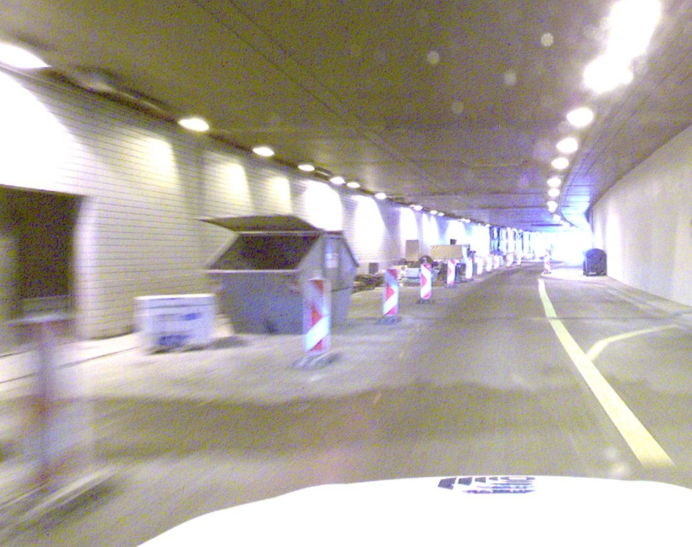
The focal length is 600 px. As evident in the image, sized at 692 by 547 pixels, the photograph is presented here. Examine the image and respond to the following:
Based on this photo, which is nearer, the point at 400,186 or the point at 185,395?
the point at 185,395

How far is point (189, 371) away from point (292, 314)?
134 inches

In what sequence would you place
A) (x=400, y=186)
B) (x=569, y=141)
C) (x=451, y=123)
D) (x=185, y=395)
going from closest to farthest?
(x=185, y=395) → (x=451, y=123) → (x=569, y=141) → (x=400, y=186)

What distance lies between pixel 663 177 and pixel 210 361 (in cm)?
1300

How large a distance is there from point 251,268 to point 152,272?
6.65ft

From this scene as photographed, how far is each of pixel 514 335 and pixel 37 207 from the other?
31.4 feet

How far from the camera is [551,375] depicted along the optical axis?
703 centimetres

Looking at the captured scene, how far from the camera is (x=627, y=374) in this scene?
681cm

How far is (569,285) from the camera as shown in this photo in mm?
24553

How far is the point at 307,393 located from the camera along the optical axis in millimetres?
6885

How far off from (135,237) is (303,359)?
589 cm

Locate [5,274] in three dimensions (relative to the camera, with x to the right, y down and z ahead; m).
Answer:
(-4.90, -0.02, 10.37)

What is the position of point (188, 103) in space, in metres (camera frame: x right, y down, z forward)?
(-2.95, -3.35, 12.76)

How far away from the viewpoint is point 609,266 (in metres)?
27.9

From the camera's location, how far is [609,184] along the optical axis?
2459 centimetres

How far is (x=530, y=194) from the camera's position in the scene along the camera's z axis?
28.1 m

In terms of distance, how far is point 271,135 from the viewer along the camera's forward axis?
615 inches

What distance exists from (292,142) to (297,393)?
1081 centimetres

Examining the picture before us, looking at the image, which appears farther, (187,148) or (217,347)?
(187,148)

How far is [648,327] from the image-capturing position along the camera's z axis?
10.7m

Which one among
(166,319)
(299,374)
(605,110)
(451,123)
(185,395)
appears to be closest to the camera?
(185,395)

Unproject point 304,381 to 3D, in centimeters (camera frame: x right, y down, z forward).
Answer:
(-42, 131, 778)

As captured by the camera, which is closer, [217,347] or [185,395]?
[185,395]
